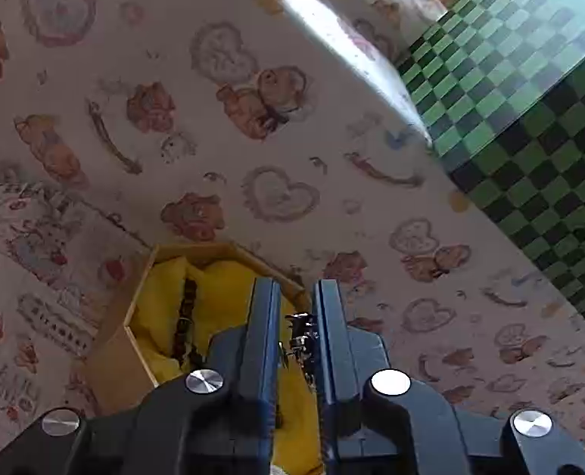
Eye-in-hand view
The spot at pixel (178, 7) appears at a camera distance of 16 cm.
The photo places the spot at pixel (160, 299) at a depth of 19 cm.
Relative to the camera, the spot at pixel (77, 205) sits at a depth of 22 cm.
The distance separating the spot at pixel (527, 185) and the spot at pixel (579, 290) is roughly 10 cm.
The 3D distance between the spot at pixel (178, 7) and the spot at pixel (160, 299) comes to 12 cm.
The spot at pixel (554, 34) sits 17 cm from the camera.
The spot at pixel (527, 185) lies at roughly 19 cm from the camera.
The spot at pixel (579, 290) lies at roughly 24 cm from the camera.
